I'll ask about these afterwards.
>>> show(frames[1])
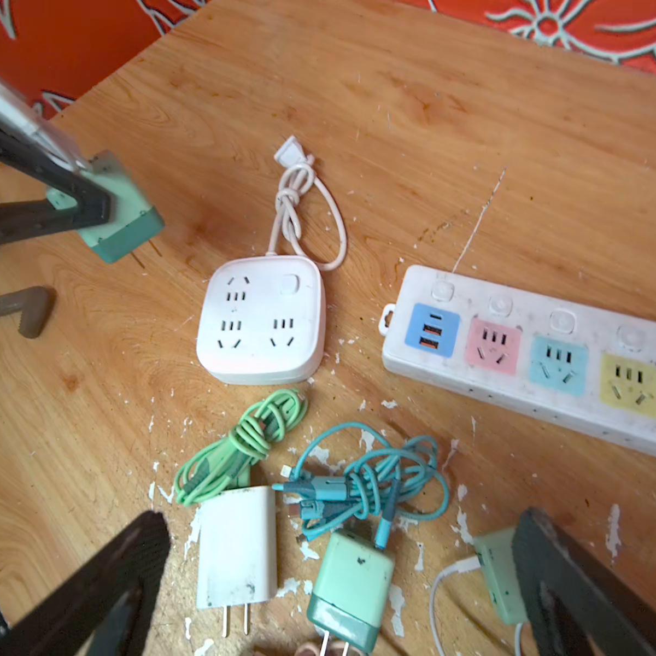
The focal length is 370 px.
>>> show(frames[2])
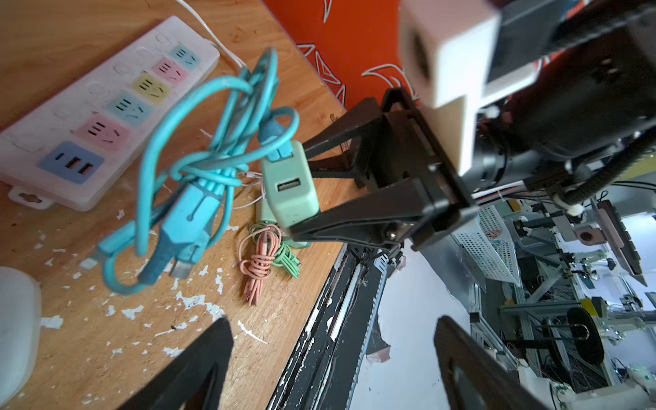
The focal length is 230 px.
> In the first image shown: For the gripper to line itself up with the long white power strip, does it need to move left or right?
right
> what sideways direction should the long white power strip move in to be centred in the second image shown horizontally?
right
